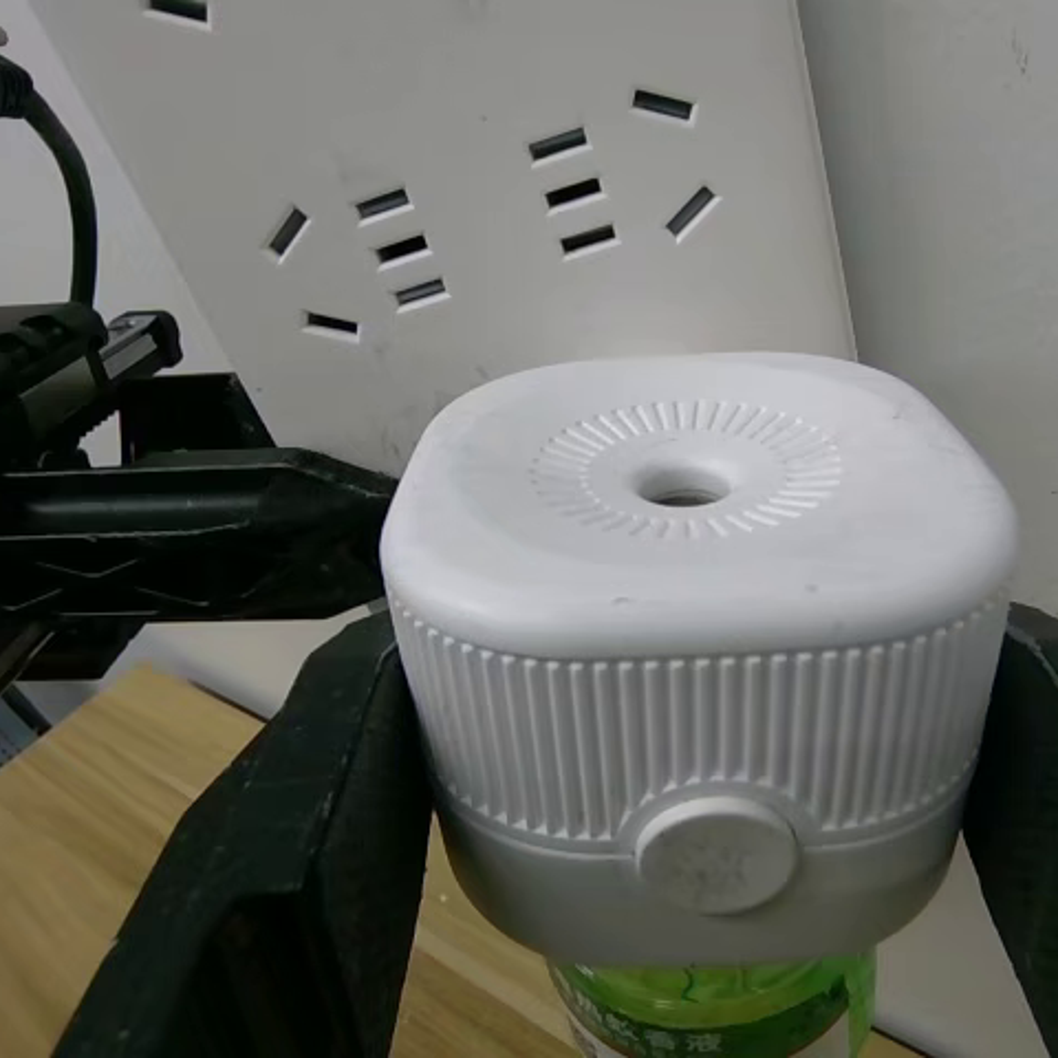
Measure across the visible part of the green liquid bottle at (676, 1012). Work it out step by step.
Physical size ≈ 3.6 cm
Endpoints: (569, 1016), (870, 1005)
Size in pixels = √((870 - 569)² + (1016 - 1005)²) = 301 px
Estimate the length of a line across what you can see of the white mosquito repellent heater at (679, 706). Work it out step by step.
Physical size ≈ 5.0 cm
Endpoints: (415, 706), (988, 706)
Size in pixels = 988 - 415 = 573 px
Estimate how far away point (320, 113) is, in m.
0.102
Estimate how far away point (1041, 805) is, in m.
0.073
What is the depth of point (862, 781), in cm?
6.9
